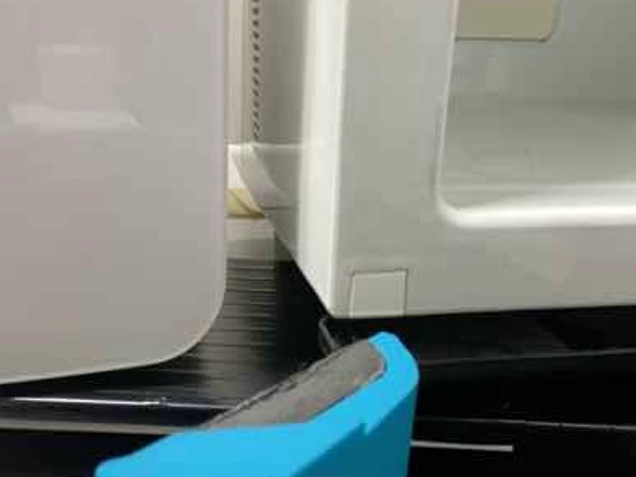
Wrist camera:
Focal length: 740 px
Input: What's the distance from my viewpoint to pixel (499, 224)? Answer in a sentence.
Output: The camera is 26.6 cm from pixel (499, 224).
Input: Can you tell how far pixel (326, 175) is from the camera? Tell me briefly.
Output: 25.9 cm.
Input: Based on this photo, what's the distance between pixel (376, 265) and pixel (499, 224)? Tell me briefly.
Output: Estimated: 4.6 cm.
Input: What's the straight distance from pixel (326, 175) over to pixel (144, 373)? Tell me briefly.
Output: Looks like 11.6 cm.
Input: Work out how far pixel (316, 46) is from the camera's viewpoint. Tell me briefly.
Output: Estimated at 25.2 cm.
